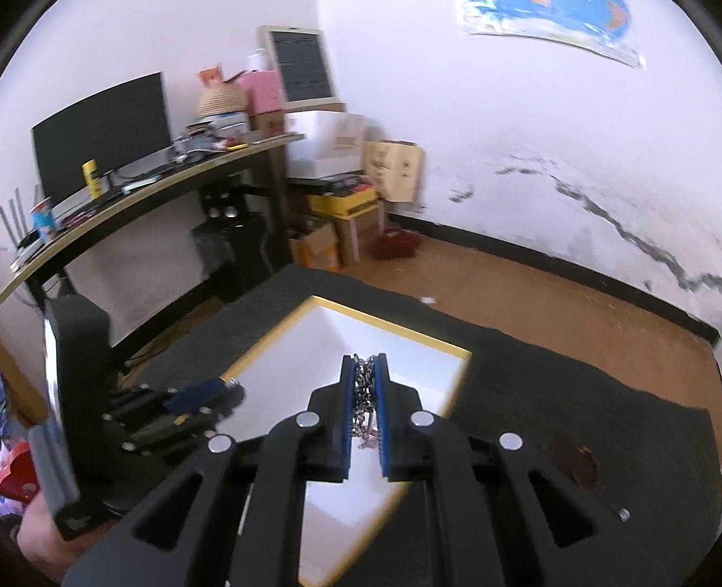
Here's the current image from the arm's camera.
Operator: Could you estimate how far pixel (199, 315) is from the camera? No need to be exact. Reply in plain English.
Robot: I'd estimate 1.3 m.
Operator: distance from camera to pixel (424, 253)? No need to be exact. Reply in plain English.
Robot: Around 1.6 m.
Operator: Which is further off, pixel (508, 410) or pixel (490, 112)? Reply in plain English.
Robot: It's pixel (490, 112).
Operator: Quick check: how far is pixel (490, 112) from pixel (508, 410)? No need to be exact. Reply in plain English.
Robot: Approximately 1.4 m.
